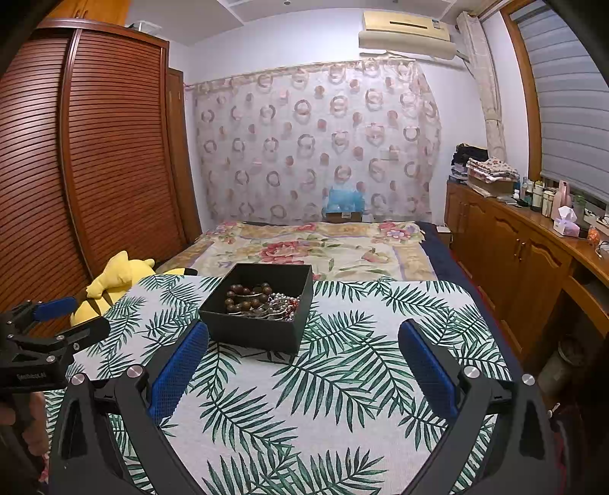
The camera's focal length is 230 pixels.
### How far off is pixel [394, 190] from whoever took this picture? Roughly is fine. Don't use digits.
one thousand nine hundred fifty millimetres

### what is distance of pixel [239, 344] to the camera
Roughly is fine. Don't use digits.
two hundred ninety millimetres

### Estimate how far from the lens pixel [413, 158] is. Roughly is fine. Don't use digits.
one thousand seven hundred eighty-four millimetres

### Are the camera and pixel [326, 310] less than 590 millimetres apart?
yes

